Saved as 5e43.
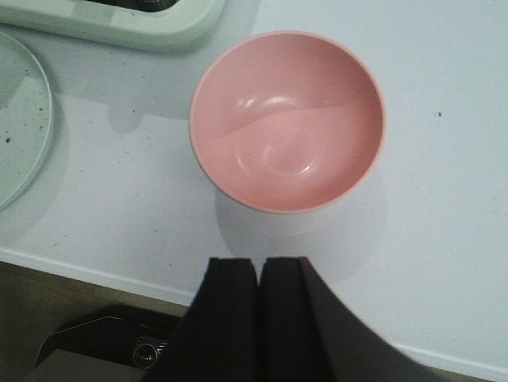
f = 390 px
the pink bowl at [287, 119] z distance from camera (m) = 0.318
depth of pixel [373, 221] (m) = 0.305
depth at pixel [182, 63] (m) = 0.350
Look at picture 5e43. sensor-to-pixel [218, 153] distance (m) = 0.291
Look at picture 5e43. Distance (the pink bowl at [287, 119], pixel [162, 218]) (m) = 0.129
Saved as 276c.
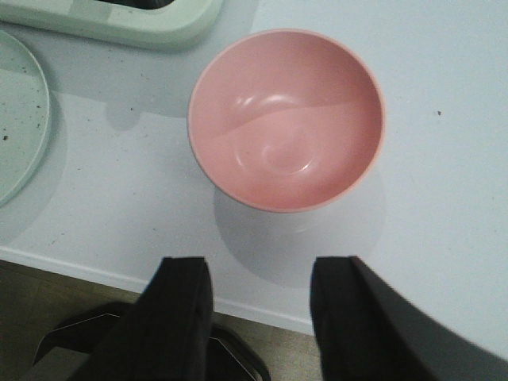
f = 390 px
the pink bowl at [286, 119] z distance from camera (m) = 0.316
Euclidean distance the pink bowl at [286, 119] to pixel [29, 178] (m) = 0.215
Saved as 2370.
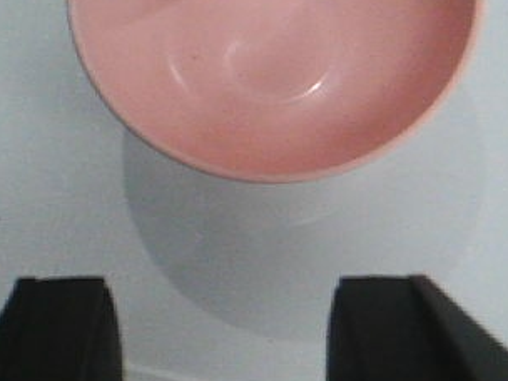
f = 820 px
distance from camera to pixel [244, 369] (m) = 0.301
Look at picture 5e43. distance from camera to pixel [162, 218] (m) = 0.316
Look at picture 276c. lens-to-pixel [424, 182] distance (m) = 0.309
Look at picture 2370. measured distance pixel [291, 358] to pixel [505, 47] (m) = 0.143
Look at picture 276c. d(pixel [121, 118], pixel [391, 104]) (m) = 0.228
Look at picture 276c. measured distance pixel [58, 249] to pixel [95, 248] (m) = 0.029
